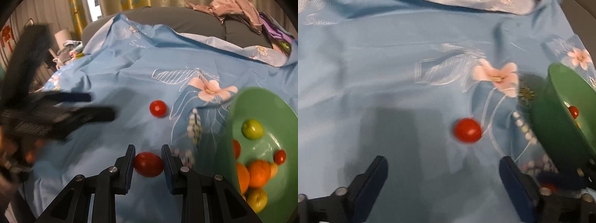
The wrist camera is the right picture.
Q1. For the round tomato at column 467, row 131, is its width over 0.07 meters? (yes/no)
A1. no

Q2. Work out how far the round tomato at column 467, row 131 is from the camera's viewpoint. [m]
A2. 0.169 meters

